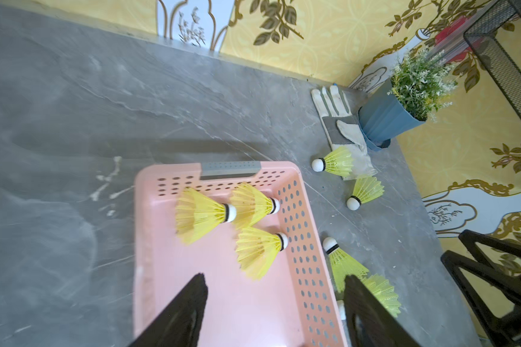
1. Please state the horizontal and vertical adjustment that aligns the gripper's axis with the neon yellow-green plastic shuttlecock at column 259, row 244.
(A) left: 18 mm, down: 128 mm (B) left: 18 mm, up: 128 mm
(A)
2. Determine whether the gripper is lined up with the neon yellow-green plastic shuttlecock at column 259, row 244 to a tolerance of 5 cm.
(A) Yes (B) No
(B)
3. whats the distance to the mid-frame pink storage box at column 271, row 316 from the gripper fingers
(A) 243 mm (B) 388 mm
(A)
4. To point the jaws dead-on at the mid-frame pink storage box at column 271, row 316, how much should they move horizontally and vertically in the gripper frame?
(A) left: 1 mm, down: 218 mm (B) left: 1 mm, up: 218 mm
(A)
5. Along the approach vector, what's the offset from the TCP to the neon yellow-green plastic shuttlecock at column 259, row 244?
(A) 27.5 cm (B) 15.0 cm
(B)
